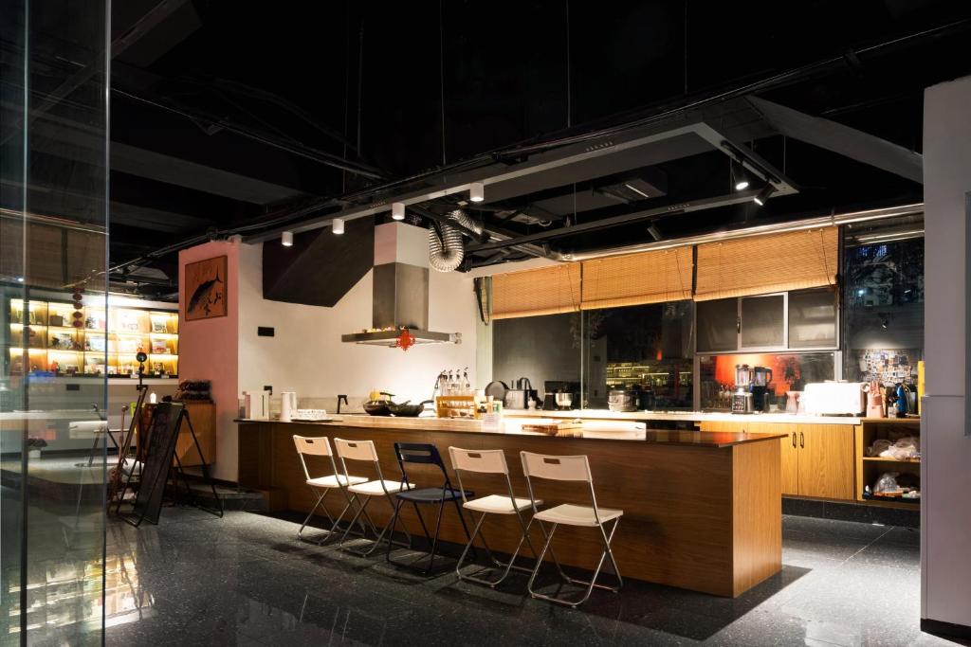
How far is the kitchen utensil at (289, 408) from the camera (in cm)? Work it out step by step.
Edge pixels: (290, 391), (288, 421)
Real size ≈ 30.0 cm
Apparent size = √((290 - 288)² + (421 - 391)²) = 30 px
Focal length ≈ 640 px
Depth = focal length × real size / apparent size = 640 × 30.0 / 30 = 640.0 cm
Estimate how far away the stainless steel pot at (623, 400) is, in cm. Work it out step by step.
Edge pixels: (607, 400), (634, 400)
Real size ≈ 33.1 cm
Apparent size = 634 - 607 = 27 px
Depth = focal length × real size / apparent size = 640 × 33.1 / 27 = 784.6 cm
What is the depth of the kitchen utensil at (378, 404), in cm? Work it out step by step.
Edge pixels: (364, 403), (393, 403)
Real size ≈ 31.2 cm
Apparent size = 393 - 364 = 29 px
Depth = focal length × real size / apparent size = 640 × 31.2 / 29 = 688.6 cm
